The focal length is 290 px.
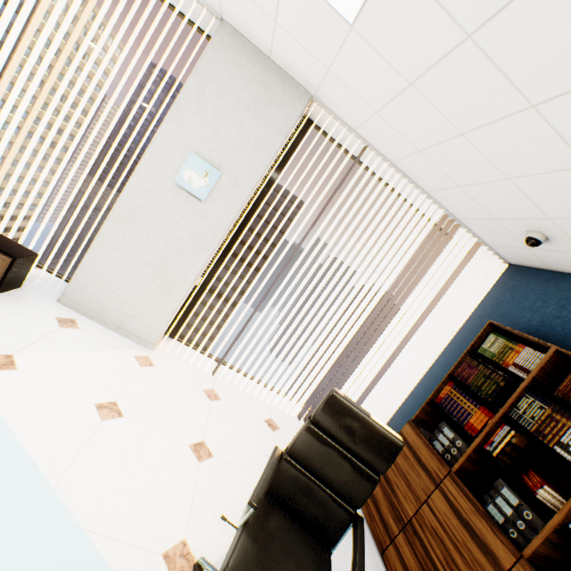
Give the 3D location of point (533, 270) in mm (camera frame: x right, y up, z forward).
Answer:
(2670, 158, 3068)

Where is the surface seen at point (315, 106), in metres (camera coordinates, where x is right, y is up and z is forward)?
(0.30, 1.79, 2.85)

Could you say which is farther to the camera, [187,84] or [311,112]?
[311,112]

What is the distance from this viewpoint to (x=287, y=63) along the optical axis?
2.48 meters

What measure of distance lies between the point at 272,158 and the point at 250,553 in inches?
112

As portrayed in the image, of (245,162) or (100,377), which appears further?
(245,162)

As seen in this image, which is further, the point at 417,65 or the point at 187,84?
the point at 187,84

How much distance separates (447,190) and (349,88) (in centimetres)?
133

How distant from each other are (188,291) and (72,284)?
1.09m

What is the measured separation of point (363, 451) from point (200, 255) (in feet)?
7.24

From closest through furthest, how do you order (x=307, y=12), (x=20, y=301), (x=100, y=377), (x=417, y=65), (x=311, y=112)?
(x=417, y=65) → (x=307, y=12) → (x=100, y=377) → (x=20, y=301) → (x=311, y=112)

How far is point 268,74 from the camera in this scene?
2.61m

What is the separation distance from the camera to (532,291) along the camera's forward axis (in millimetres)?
2963

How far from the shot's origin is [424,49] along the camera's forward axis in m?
1.58

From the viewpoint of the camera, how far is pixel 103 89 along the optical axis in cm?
7288

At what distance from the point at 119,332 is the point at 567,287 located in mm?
4390

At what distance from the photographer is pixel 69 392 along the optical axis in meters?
2.00

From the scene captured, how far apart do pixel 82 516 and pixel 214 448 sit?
1.02 metres

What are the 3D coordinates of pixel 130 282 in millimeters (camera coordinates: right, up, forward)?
(-1543, 31, 2846)

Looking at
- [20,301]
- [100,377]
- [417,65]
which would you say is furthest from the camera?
[20,301]

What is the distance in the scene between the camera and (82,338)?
100 inches

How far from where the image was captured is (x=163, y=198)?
272 centimetres

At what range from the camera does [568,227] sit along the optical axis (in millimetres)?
2162
